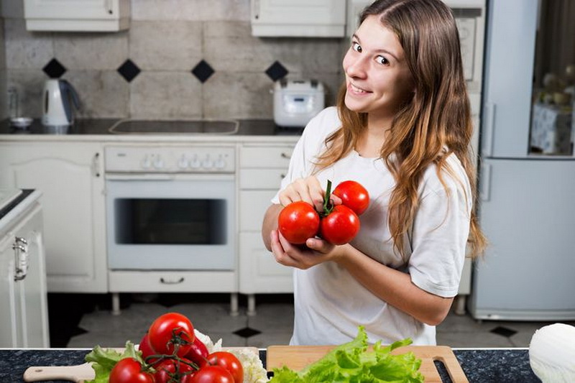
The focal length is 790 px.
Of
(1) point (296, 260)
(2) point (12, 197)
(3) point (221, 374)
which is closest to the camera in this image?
(3) point (221, 374)

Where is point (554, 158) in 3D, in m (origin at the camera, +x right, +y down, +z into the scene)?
(1.17, -0.15, 3.45)

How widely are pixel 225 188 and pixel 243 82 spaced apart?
0.73 m

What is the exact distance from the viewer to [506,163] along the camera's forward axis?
3.45 m

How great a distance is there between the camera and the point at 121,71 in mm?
4020

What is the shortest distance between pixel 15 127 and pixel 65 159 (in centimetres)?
37

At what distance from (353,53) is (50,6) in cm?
260

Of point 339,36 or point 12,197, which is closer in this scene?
point 12,197

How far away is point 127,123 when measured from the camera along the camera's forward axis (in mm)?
3887

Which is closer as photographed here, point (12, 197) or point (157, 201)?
point (12, 197)

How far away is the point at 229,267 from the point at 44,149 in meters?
1.00

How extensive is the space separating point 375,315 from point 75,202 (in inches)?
92.9

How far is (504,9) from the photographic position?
331 centimetres

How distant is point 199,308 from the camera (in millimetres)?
3787

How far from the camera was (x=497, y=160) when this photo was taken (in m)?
3.45

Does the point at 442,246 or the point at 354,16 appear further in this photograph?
the point at 354,16

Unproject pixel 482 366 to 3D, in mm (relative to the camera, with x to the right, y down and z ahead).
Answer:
(347, 311, 1396)

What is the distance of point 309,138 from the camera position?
5.31 feet

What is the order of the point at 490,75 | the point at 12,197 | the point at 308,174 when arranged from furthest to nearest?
the point at 490,75
the point at 12,197
the point at 308,174

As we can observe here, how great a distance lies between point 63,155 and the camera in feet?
11.6

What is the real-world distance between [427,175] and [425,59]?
21 centimetres

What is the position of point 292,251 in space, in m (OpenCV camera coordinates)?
(0.01, 0.10, 1.29)

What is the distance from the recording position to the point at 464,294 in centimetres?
371
